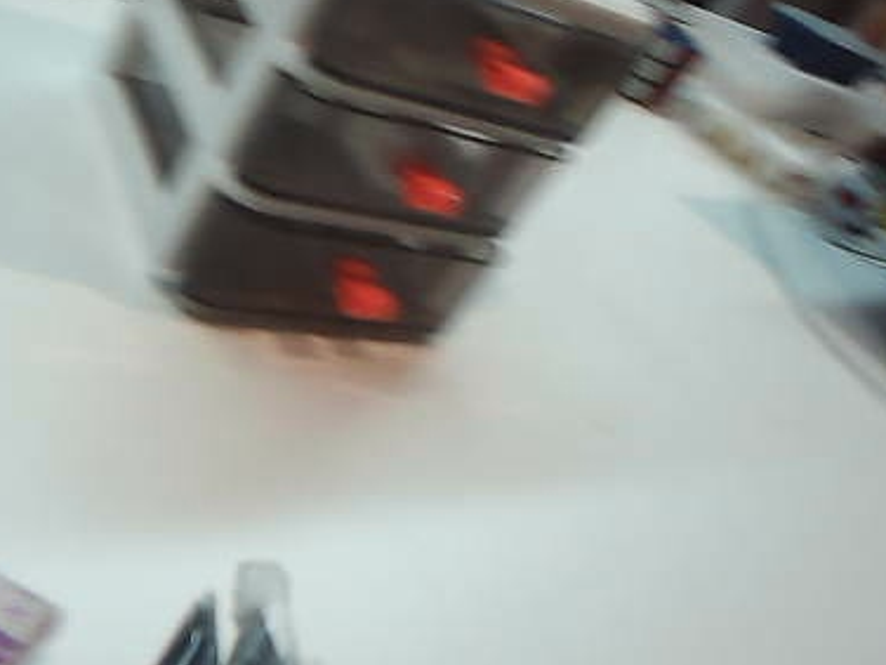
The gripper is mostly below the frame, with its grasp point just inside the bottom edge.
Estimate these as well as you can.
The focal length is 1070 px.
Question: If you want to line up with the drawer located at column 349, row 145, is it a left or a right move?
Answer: right

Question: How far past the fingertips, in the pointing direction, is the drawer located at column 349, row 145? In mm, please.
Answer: 268

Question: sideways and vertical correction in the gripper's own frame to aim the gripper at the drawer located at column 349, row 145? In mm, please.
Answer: 12 right / 77 down

